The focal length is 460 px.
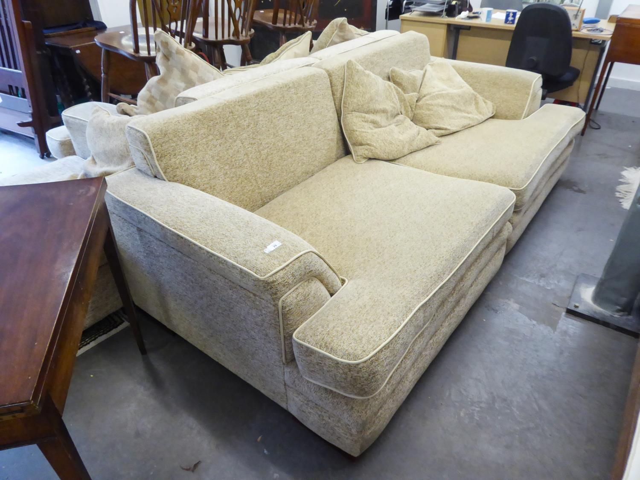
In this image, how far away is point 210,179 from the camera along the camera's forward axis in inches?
58.4

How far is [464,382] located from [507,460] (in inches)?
10.6

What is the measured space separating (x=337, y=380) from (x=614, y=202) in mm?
2112

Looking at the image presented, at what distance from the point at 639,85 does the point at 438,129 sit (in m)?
2.99

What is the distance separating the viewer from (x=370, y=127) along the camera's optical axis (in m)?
1.98

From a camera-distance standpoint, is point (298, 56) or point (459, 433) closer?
point (459, 433)

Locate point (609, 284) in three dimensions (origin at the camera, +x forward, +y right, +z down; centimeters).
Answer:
(170, 106, 16)

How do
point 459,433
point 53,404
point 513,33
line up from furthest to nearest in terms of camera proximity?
point 513,33 → point 459,433 → point 53,404

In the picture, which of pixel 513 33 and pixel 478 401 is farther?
pixel 513 33

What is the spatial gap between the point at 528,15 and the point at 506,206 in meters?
1.97

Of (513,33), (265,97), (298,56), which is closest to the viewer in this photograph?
(265,97)

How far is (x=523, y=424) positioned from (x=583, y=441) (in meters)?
0.16

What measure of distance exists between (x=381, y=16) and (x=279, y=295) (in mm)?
4271

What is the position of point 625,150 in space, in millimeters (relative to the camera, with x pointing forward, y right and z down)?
(2992, 1979, -581)

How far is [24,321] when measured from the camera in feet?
2.50

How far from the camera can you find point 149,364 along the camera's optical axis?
1.56m

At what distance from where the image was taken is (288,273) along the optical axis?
1065 millimetres

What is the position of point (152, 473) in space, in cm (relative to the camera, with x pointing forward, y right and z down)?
(124, -45, 63)

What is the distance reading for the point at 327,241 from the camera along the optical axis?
1441 mm

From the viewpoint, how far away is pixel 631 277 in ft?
5.35

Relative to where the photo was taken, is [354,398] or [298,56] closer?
[354,398]

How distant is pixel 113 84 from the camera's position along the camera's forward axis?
10.3ft

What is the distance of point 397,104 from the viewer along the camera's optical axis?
213cm
